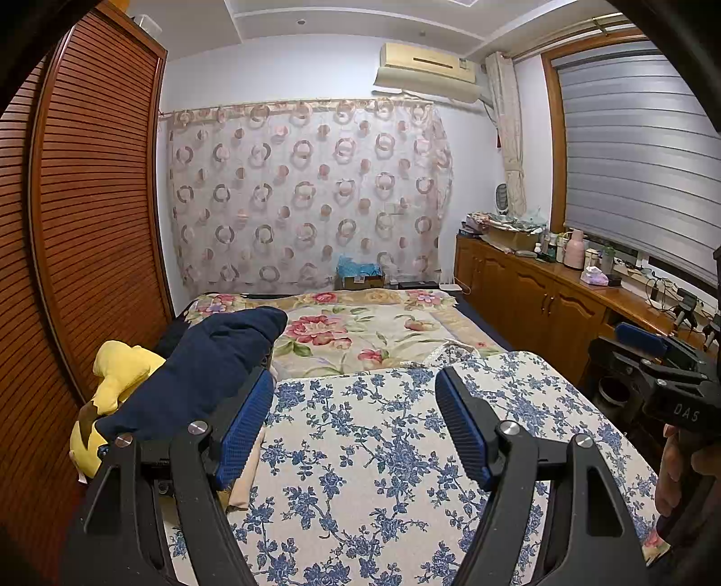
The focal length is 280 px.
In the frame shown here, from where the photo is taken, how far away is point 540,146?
1.456 m

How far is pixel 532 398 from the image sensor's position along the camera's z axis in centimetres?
38.6

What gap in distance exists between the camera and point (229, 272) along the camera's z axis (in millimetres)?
1991

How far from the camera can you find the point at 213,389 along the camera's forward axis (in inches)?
11.39

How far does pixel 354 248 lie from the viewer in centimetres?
209.0

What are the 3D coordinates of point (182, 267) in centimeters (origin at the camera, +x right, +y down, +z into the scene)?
(-135.2, -29.9, 190.1)

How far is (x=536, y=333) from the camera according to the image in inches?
53.94

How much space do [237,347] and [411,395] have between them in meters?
0.269

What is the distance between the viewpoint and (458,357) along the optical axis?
2.985ft

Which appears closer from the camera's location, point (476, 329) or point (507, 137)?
point (476, 329)

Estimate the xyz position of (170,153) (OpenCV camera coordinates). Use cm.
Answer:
(-138.3, -113.7, 153.7)

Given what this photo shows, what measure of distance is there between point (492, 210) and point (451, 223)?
447mm

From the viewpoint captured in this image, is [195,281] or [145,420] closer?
[145,420]

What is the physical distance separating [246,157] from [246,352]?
186.7 cm

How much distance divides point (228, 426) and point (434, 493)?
0.282 m

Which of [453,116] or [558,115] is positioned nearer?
[558,115]

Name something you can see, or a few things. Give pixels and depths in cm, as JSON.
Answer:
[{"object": "dark blue garment", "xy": [203, 374], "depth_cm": 30.0}, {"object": "circle-print curtain", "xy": [307, 199], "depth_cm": 190.2}, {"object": "yellow plush toy", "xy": [117, 374], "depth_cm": 42.9}, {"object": "blue-flowered cloth", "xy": [361, 451], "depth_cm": 31.9}]

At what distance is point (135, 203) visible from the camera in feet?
2.641
